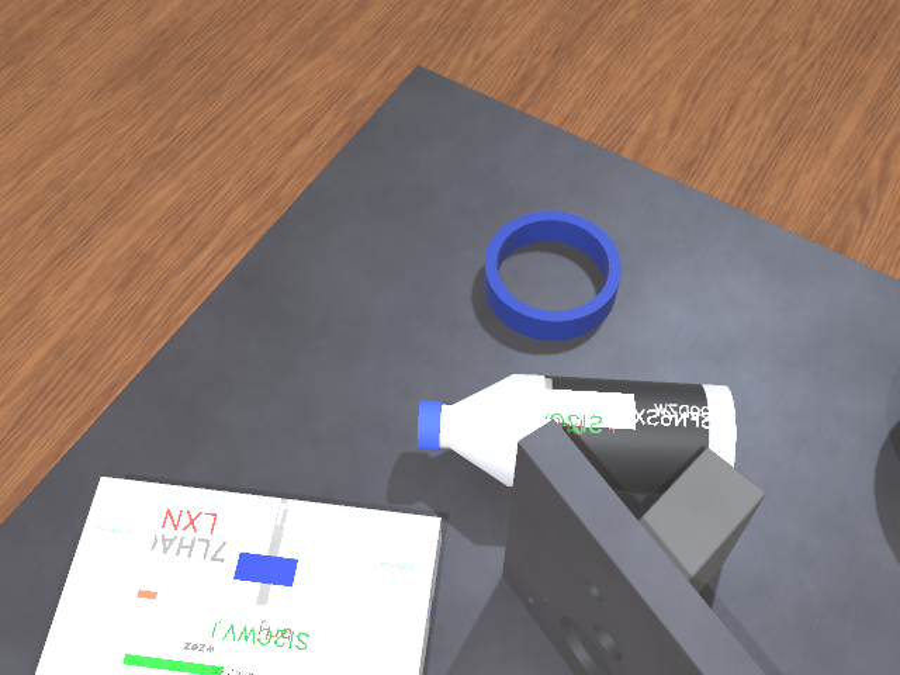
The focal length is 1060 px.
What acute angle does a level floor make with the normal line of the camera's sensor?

58 deg

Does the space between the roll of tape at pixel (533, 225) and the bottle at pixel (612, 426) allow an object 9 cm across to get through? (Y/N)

N

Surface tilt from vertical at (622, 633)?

1 deg

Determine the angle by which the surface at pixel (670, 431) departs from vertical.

70 deg

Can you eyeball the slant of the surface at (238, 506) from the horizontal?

0 deg

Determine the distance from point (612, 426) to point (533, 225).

19 cm

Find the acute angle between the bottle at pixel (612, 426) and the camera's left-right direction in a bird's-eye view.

4 deg

